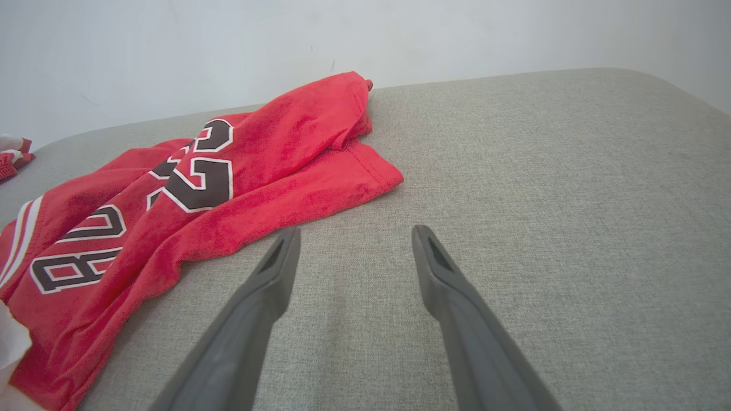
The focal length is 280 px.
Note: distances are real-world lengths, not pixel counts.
the spot at pixel column 470, row 84 → the spot at pixel column 282, row 137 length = 25 cm
camera-to-spot at pixel column 470, row 84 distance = 35 cm
depth reading for the spot at pixel column 148, row 258 = 18 cm
the spot at pixel column 148, row 258 distance from the spot at pixel column 462, row 99 = 33 cm
